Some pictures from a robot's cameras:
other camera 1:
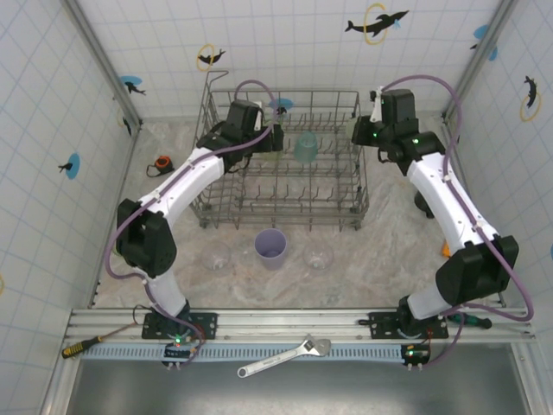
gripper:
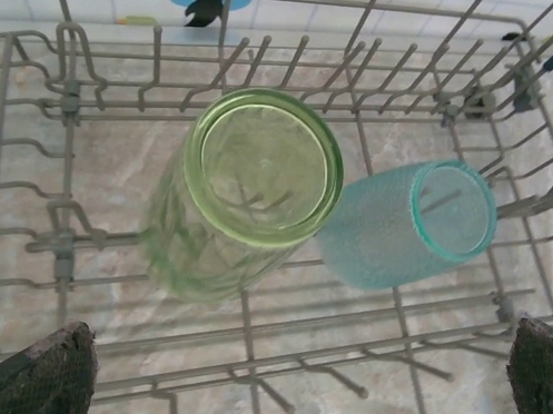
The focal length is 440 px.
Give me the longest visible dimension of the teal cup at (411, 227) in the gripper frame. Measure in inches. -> Maybe 4.4 inches.
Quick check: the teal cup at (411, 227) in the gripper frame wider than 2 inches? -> Yep
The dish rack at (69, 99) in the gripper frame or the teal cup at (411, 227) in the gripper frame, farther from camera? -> The dish rack is deeper.
